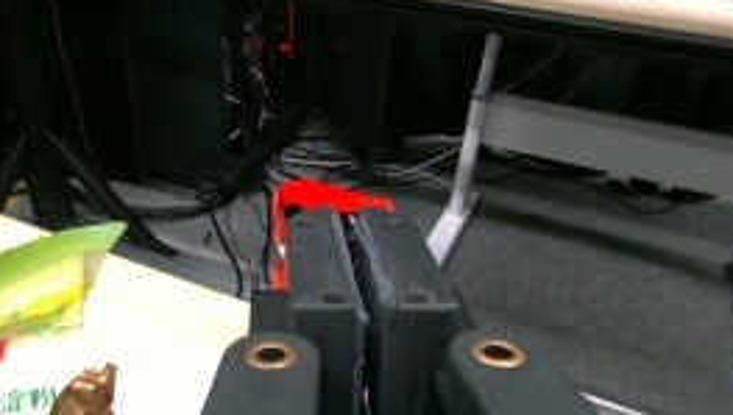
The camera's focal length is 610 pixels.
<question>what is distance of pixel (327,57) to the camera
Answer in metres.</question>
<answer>Maybe 1.91 metres.</answer>
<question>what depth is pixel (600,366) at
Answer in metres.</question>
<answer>Somewhere near 1.39 metres.</answer>
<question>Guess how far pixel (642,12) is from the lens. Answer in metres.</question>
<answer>Its depth is about 1.01 metres.</answer>
